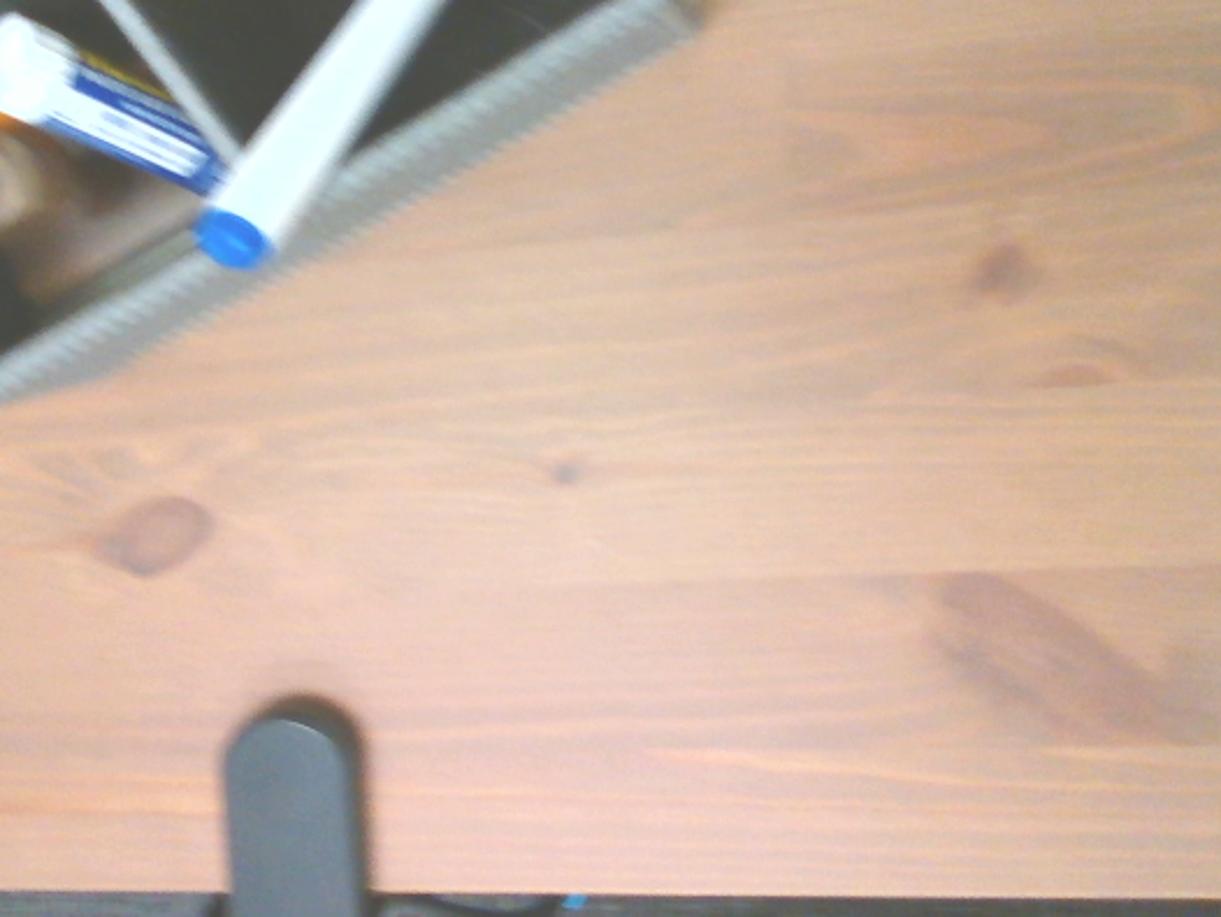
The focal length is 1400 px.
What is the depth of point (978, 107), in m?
0.326
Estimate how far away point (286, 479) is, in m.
0.373
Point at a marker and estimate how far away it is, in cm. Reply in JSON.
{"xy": [328, 105], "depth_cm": 26.4}
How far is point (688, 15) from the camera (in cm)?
30.4
